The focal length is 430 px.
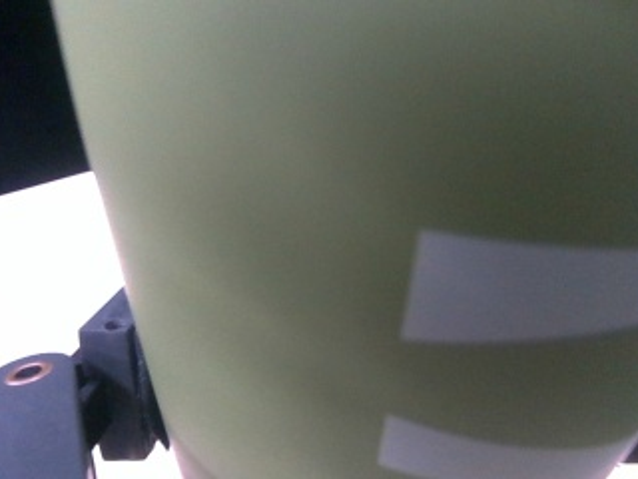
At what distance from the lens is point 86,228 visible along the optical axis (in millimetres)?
418

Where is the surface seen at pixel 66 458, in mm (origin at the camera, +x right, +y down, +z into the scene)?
(-32, 27, 54)

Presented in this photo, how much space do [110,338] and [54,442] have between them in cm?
1.8

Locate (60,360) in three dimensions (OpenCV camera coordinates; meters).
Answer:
(-0.042, 0.020, 0.070)

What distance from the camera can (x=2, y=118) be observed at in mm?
463

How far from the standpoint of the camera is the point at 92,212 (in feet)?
1.458

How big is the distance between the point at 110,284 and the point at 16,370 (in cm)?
31.2

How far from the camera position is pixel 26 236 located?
40.1 cm

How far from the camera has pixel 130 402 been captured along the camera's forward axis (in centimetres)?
7.4

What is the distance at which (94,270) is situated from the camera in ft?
1.204

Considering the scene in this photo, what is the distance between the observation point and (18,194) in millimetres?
465

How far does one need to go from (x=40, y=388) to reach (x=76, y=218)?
0.421m

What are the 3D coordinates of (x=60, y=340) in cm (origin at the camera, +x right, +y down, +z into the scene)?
(-17.9, 7.0, 29.9)

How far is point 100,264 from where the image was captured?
374mm

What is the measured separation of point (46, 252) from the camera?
1.258 ft
